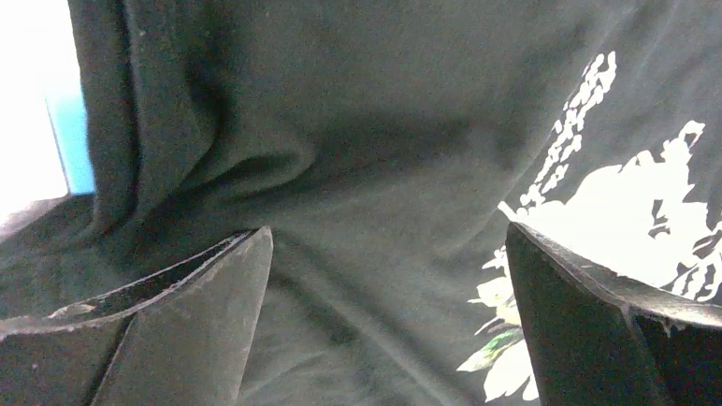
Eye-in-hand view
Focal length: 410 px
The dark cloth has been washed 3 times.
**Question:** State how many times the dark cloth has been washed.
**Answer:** The dark cloth has been washed 3 times.

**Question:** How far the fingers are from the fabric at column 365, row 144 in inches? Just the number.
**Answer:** 1.4

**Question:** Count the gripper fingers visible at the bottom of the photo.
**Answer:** Two gripper fingers.

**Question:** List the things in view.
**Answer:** A dark cloth with a pale floral pattern, two dark gripper fingers, and a white and light blue area at the upper left.

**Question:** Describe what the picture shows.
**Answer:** A close-up view from above shows two gripper fingers over a wrinkled dark cloth with a pale floral design on its right side.

